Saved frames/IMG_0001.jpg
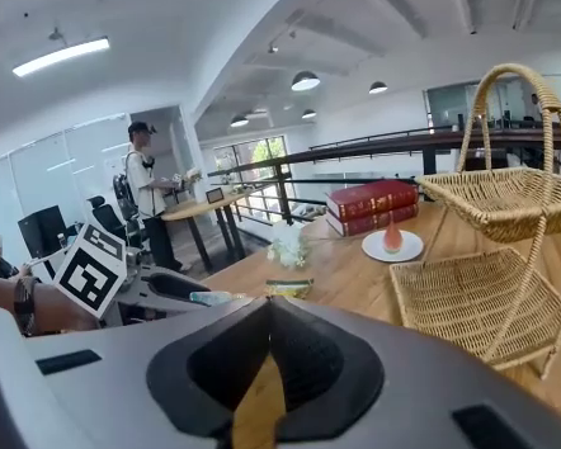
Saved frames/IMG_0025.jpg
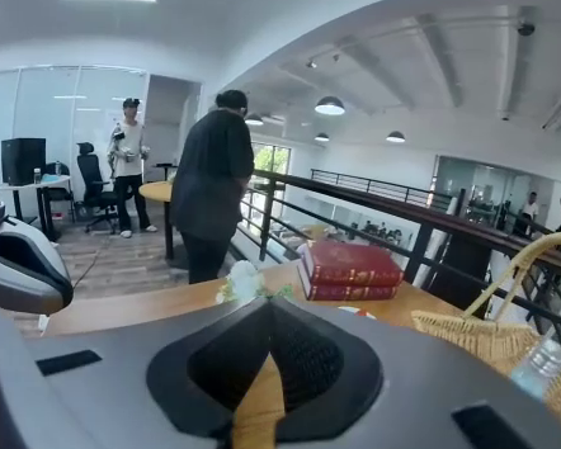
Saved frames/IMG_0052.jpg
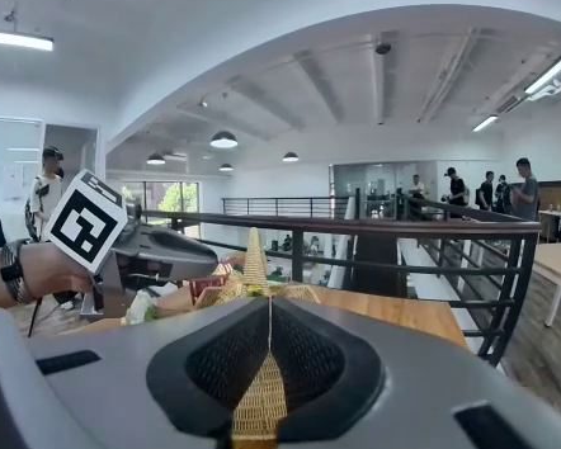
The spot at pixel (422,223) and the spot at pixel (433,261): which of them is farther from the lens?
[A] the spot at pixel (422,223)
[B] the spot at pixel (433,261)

B

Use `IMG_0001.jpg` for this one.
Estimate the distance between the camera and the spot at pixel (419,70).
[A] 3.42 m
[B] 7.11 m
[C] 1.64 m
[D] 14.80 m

A

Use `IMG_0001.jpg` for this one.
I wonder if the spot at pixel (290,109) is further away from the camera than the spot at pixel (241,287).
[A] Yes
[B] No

A

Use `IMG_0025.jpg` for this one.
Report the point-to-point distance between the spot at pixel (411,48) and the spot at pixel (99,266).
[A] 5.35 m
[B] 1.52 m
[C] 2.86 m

A

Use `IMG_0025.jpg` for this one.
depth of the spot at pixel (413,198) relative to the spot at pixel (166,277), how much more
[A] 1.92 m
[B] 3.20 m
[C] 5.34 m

B

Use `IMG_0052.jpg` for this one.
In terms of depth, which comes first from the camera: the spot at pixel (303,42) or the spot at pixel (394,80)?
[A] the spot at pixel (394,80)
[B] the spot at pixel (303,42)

B

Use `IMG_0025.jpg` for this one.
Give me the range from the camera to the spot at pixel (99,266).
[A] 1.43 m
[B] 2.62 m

A

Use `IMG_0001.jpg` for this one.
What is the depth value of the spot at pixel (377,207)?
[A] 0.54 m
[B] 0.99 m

A

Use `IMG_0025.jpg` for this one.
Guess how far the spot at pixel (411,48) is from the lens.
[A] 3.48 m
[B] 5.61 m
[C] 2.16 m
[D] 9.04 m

C

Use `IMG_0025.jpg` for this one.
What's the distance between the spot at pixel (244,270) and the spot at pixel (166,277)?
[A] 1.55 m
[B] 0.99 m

A

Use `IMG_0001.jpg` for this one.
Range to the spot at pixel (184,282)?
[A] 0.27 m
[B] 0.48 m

A

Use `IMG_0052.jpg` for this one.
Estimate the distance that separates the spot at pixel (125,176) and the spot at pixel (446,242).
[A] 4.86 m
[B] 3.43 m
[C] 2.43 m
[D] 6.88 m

D

